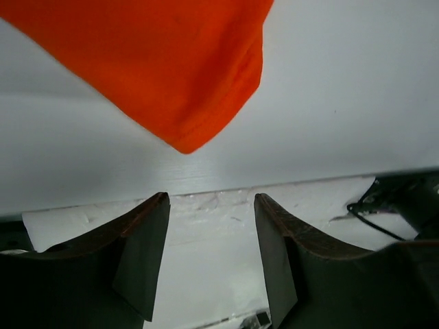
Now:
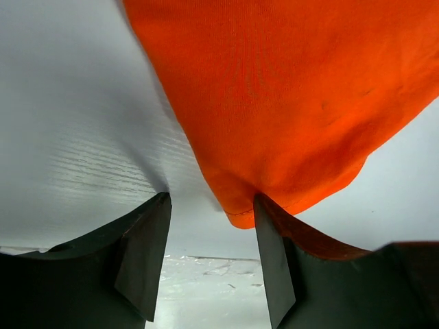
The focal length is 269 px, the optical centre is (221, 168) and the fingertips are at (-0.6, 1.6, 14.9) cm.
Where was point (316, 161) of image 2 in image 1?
[206, 70]
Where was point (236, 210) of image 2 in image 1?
[172, 136]
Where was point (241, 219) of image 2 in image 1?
[183, 144]
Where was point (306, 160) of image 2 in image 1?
[198, 73]
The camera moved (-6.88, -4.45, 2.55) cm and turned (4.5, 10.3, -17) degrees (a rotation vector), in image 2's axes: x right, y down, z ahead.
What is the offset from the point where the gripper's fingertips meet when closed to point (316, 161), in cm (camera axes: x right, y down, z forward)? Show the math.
In image 1: (206, 70)
Lens distortion: small
Corrected for the turn = (206, 70) rotated by (-4.5, -10.3, 17) degrees = (185, 84)
Disparity in x = 185 - 316 = -131 px
Pixels from centre = 185 - 221 = -36 px
Depth = (focal length × move right - pixels from centre × move ahead) / disparity = (269 × (-6.88) - (-36) × 2.55) / (-131) = (-1850.72 - (-91.8)) / (-131) = -1758.92 / (-131) = 13.4 cm
Right of the camera = (x - centre x) × depth / focal length = (316 - 221) × 13.4 / 269 = 4.7 cm
Down from the camera = (y - centre y) × depth / focal length = (161 - 168) × 13.4 / 269 = -0.3 cm
From the fingertips = (right, down, depth) - fingertips = (4.7, -0.3, 13.4) - (-0.6, 1.6, 14.9) = (5.3, -1.9, -1.5) cm
If I closed now, would that point be between the fingertips? no
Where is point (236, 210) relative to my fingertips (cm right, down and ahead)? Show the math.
In image 1: (172, 136)
Lens distortion: small
Corrected for the turn = (172, 136) rotated by (-4.5, -10.3, 17) degrees = (130, 135)
Disparity in x = 130 - 236 = -106 px
Pixels from centre = 130 - 221 = -91 px
Depth = (focal length × move right - pixels from centre × move ahead) / disparity = (269 × (-6.88) - (-91) × 2.55) / (-106) = (-1850.72 - (-232.05)) / (-106) = -1618.67 / (-106) = 15.3 cm
Right of the camera = (x - centre x) × depth / focal length = (236 - 221) × 15.3 / 269 = 0.9 cm
Down from the camera = (y - centre y) × depth / focal length = (210 - 168) × 15.3 / 269 = 2.4 cm
From the fingertips = (right, down, depth) - fingertips = (0.9, 2.4, 15.3) - (-0.6, 1.6, 14.9) = (1.5, 0.8, 0.4) cm
If I closed now, would that point be between the fingertips? yes
